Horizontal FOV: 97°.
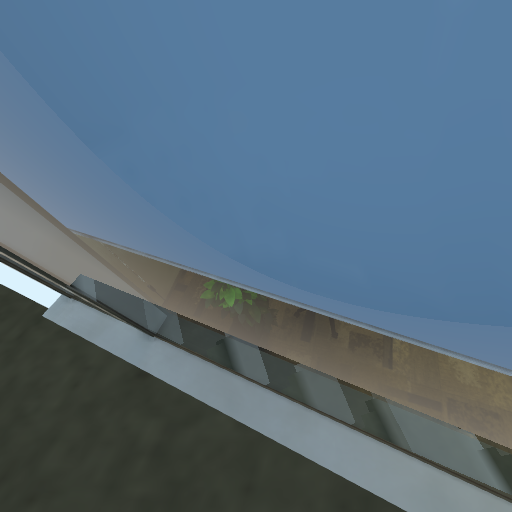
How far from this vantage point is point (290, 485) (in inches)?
481.24

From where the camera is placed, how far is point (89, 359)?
17573 mm

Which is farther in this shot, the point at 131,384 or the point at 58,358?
the point at 58,358

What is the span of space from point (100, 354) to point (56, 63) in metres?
22.545

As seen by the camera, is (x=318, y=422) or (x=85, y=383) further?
(x=85, y=383)

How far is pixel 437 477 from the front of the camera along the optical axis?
0.846m

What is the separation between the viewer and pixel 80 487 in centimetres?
1327.0

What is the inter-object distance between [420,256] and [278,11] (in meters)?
0.323

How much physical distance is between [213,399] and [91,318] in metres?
0.942

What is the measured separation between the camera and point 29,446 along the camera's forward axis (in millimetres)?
14767

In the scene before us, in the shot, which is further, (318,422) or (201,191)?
(318,422)

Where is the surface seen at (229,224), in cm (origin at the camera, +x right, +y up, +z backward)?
(-5.2, 6.2, -44.2)

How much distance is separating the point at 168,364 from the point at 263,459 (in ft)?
53.171

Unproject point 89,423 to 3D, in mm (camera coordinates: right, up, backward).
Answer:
(-11130, -11197, -15088)

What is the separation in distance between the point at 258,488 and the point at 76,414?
1298.3 centimetres

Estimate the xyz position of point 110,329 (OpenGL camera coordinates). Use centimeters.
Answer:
(-87.5, -44.2, -135.8)

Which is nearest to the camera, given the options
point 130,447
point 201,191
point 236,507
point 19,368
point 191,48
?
point 191,48

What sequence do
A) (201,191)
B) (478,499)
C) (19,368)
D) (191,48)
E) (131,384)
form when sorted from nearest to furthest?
1. (191,48)
2. (201,191)
3. (478,499)
4. (131,384)
5. (19,368)

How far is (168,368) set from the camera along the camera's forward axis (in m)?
1.189

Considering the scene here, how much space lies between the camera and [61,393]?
53.797 feet

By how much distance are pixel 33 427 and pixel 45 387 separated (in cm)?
242.0

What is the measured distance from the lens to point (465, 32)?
152 millimetres

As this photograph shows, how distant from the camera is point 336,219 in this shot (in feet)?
1.069
